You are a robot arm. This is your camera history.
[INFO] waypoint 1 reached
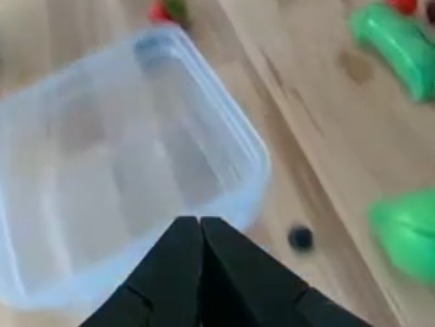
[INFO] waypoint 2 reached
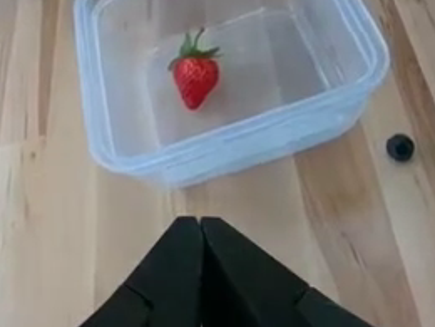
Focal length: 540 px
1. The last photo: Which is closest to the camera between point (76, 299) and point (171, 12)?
point (76, 299)
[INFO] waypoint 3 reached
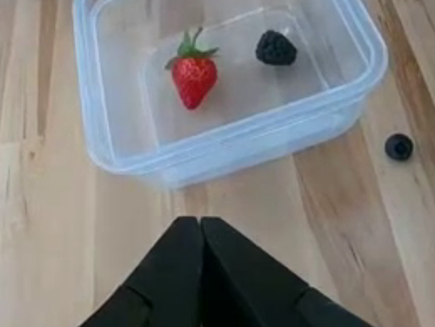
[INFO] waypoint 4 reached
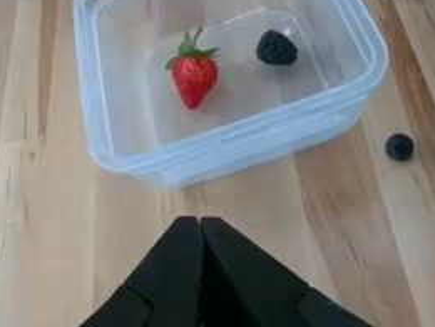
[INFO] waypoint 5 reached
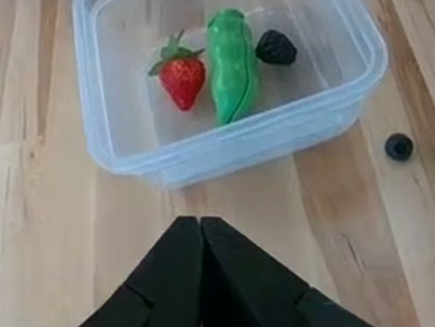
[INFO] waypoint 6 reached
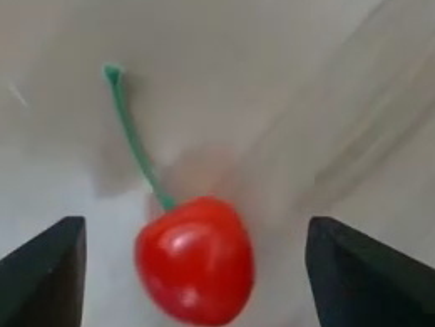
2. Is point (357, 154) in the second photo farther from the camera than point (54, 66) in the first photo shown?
no
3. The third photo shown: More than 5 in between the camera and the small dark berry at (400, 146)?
yes
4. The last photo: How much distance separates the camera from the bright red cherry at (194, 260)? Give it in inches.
4
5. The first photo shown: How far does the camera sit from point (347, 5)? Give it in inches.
17
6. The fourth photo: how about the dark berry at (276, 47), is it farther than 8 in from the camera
yes
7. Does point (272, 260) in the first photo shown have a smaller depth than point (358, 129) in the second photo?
yes
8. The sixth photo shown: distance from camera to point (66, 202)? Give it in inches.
5
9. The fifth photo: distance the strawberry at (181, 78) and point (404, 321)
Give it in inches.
8
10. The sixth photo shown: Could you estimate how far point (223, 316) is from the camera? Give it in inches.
4
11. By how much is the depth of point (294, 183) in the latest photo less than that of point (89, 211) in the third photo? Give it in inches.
9
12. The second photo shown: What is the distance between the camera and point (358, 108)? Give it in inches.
12
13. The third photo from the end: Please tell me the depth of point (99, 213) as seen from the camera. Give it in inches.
14
